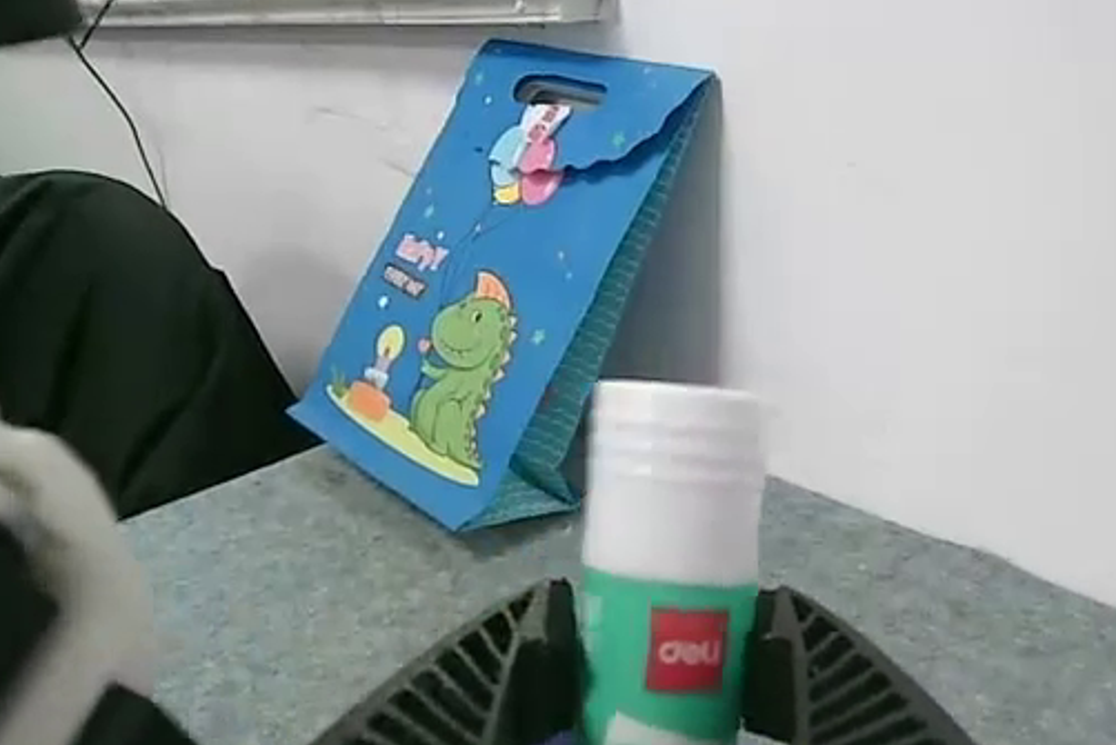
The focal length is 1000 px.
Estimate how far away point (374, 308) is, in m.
0.592
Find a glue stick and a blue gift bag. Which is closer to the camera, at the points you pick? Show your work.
Glue stick: pixel (656, 652), depth ≈ 11.6 cm
Blue gift bag: pixel (514, 285), depth ≈ 52.5 cm
Depths: 11.6 < 52.5
Answer: glue stick
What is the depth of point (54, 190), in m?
0.782
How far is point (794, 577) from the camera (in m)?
0.463
